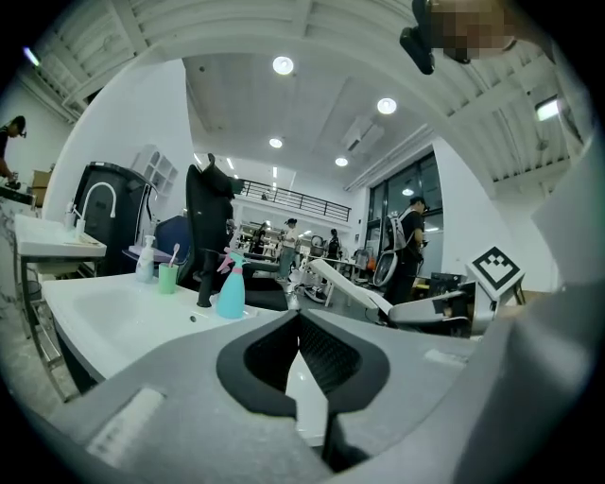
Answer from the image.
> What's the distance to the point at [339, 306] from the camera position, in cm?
I'd say 211.1 cm.
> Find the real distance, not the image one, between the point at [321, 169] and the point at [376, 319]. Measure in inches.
239.2 in
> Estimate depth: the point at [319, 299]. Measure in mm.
Roughly 2143 mm.
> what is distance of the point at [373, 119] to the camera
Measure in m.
Close to 3.294 m.
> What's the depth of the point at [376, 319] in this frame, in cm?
Roughly 168.8 cm from the viewpoint.
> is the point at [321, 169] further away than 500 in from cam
no
